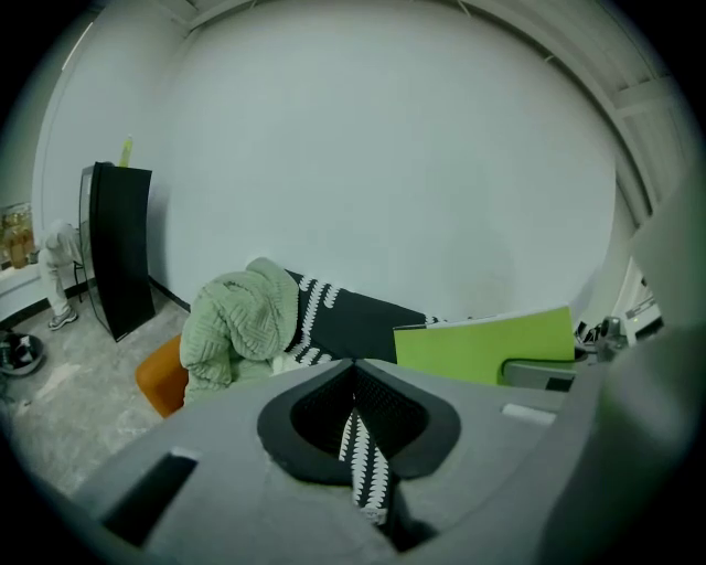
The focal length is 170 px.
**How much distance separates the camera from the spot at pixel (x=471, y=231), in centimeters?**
Roughly 61.8 cm.

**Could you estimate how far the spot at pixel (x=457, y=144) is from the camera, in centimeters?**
About 52.5 cm from the camera.

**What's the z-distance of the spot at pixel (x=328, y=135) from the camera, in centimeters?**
Somewhere near 57.9 cm.

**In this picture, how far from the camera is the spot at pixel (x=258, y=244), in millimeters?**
740 mm or so.

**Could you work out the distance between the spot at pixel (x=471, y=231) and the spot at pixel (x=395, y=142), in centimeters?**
Just about 49.2 cm.

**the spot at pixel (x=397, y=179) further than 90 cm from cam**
No.

